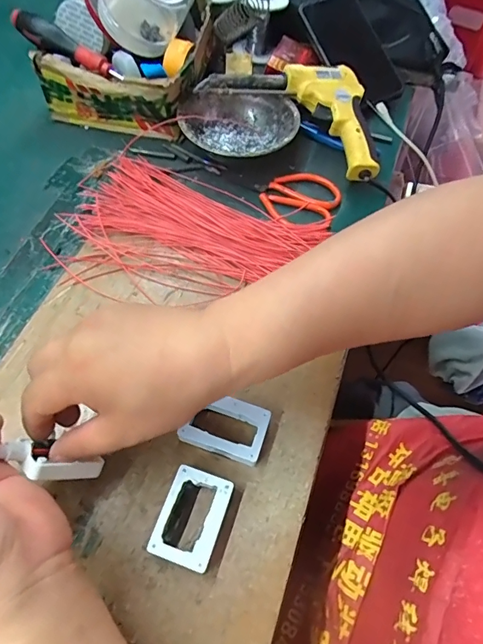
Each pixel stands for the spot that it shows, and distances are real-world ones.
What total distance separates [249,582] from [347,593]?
105 mm

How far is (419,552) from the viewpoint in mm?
301

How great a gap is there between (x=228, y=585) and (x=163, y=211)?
1.053ft

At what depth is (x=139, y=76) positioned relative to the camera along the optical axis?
1.459 ft

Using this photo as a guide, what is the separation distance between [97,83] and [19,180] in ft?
0.423

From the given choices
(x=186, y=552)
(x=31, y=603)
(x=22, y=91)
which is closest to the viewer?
(x=31, y=603)

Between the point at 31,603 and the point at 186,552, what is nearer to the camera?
the point at 31,603

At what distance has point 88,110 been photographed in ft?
1.549

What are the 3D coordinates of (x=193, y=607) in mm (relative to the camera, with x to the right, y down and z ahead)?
(-30, 178, 266)

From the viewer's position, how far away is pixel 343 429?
0.443 m

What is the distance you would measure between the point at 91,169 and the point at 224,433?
0.321 meters

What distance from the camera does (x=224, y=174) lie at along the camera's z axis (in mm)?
461

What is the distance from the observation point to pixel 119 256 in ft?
1.282

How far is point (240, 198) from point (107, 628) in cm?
36.9

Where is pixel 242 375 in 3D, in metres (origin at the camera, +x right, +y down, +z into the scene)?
(0.001, 0.031, 0.244)

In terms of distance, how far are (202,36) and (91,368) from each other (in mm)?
424

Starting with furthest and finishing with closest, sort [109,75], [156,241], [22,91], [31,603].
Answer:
[22,91]
[109,75]
[156,241]
[31,603]

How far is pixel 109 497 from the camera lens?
0.295 m

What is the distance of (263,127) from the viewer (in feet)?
1.628

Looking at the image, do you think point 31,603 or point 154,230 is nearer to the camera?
point 31,603

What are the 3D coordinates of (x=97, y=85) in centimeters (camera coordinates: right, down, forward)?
(-14.9, -24.5, 44.2)

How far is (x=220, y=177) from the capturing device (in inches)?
18.13
